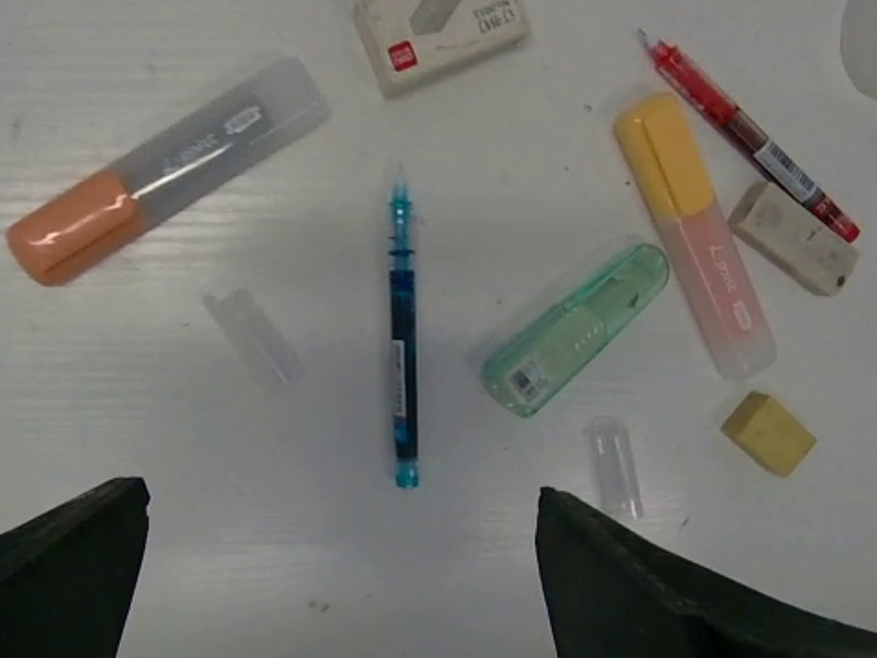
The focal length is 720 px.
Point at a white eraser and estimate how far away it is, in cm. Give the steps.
Position in the image: (767, 219)
Opposite edges: (777, 263), (814, 215)
Size in pixels = √((814 − 777)² + (263 − 215)²) = 61 px
Actual size ≈ 2.3 cm
Depth = focal length × actual size ÷ size in pixels = 720 × 2.3 ÷ 61 = 27.1 cm
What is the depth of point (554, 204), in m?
0.276
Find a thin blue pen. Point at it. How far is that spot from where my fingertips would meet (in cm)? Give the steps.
Where the fingertips would meet: pixel (336, 500), depth ≈ 14.9 cm
Thin blue pen: pixel (405, 350), depth ≈ 27.4 cm
Ahead = object depth − fingertip depth = 27.4 − 14.9 = 12.5 cm
Right of the fingertips ≈ 2.1 cm
Down from the fingertips ≈ -4.3 cm
Distance = √(ahead² + right² + down²) = √(12.5² + 2.1² + (-4.3)²) = 13.4 cm
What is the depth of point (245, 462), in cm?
28.2
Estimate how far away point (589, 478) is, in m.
0.304
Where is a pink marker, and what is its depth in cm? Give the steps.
Position in the image: (653, 133)
Opposite edges: (641, 103), (755, 374)
Size in pixels = √((755 − 641)² + (374 − 103)²) = 294 px
Actual size ≈ 11.7 cm
Depth = focal length × actual size ÷ size in pixels = 720 × 11.7 ÷ 294 = 28.7 cm
